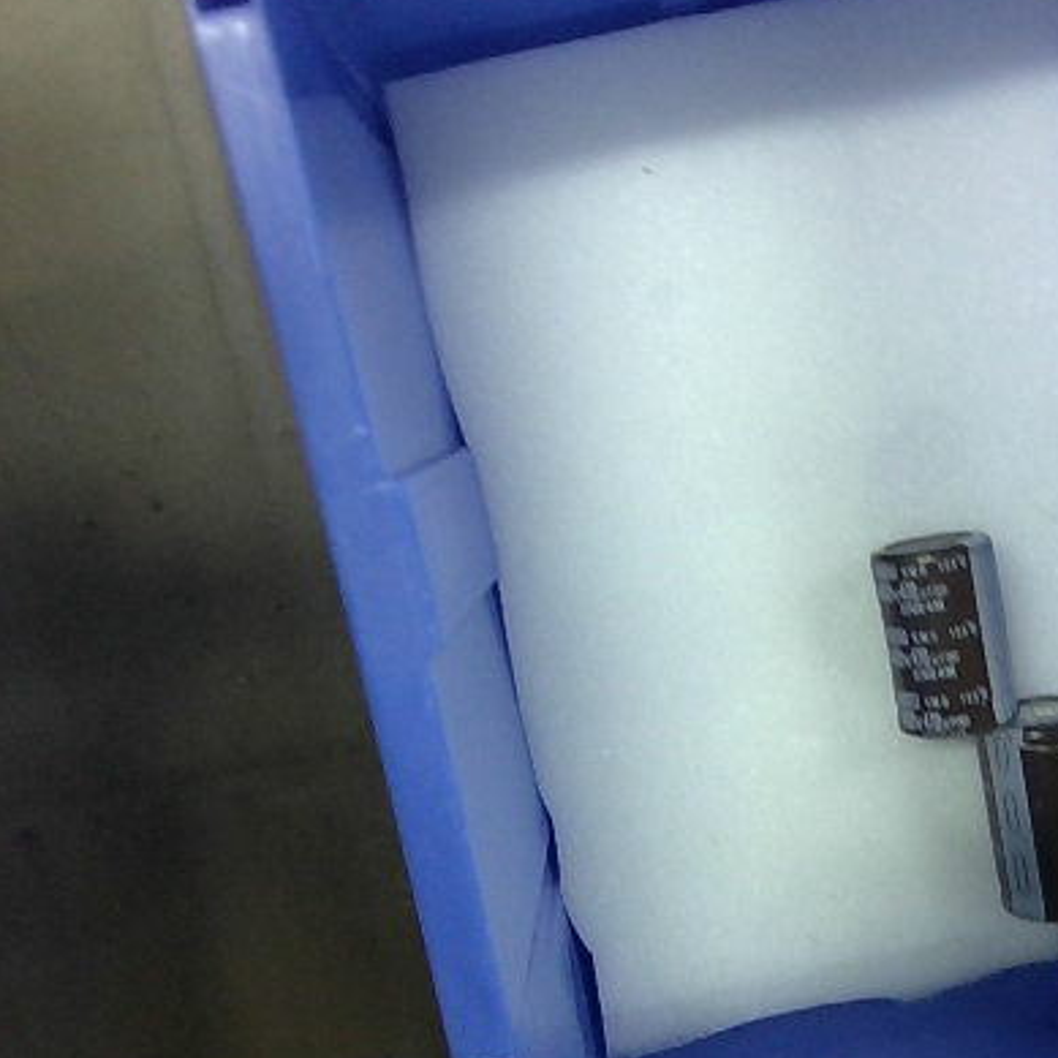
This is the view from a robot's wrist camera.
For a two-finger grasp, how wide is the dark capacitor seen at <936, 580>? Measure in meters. It's about 0.028 m across.
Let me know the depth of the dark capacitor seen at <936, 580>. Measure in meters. 0.299 m or so.
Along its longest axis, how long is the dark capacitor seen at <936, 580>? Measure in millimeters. It's about 50 mm long.
